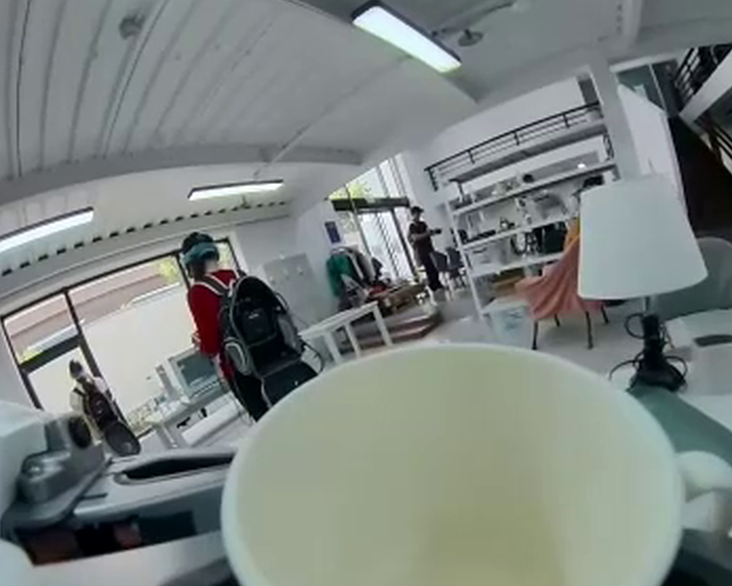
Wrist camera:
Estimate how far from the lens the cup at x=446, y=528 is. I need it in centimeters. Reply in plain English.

From where the picture was taken, the cup at x=446, y=528 is about 8 centimeters away.

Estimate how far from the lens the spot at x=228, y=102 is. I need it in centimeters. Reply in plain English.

From where the picture was taken, the spot at x=228, y=102 is about 272 centimeters away.

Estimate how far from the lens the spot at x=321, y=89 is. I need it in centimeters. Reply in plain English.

From where the picture was taken, the spot at x=321, y=89 is about 297 centimeters away.

